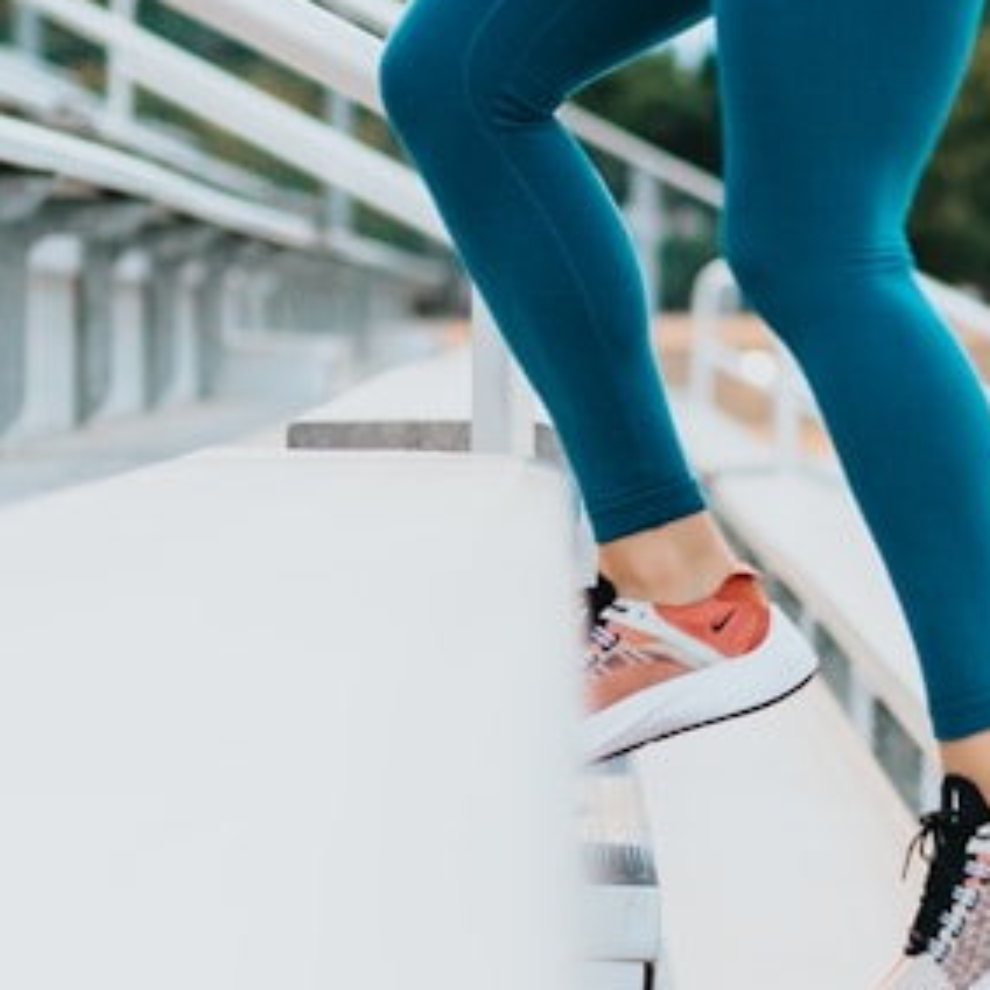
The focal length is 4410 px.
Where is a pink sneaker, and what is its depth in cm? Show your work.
Pixel: (683, 662)
Edges: (585, 694), (799, 634)
Size in the image = sqrt((799 - 585)^2 + (694 - 634)^2) = 222 px
Real size: about 15.5 cm
Distance = focal length * real size / size in the image = 4410 * 15.5 / 222 = 307.9 cm
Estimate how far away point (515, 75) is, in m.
3.074
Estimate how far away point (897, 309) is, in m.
2.941
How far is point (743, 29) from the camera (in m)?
2.909
